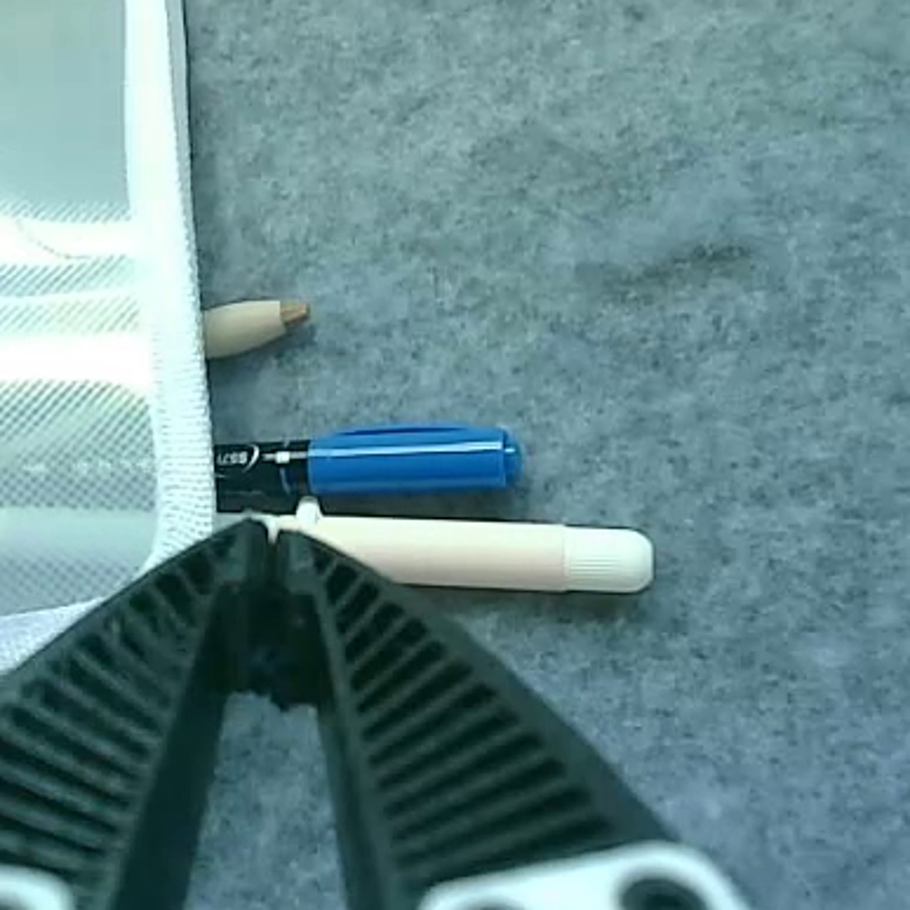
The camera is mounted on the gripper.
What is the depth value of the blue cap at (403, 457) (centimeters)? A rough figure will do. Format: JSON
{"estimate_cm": 20}
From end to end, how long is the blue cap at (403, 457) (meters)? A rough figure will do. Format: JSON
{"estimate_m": 0.04}
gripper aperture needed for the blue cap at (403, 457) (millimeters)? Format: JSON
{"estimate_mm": 13}
